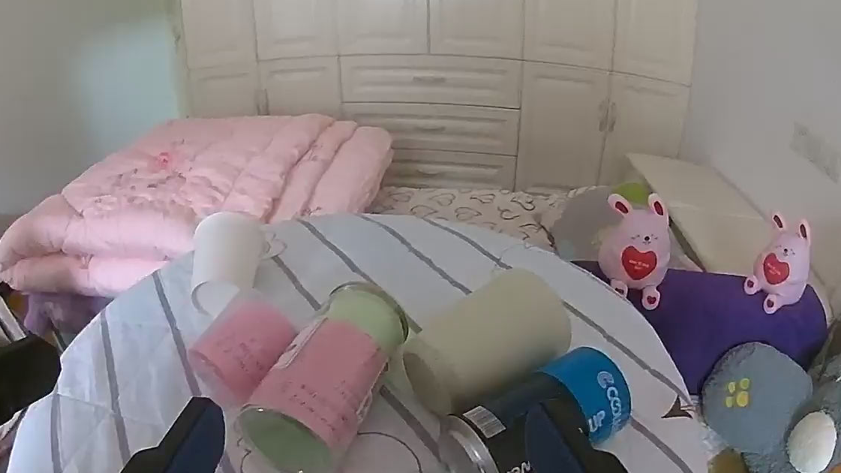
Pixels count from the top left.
> Which side edge of the image, right or left, would the white paper cup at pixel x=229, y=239 reach first if pushed sideways along the shortest route out?
Left.
> To move the white paper cup farther from the frame's centre, would a left or right pan of the camera help?
Right.
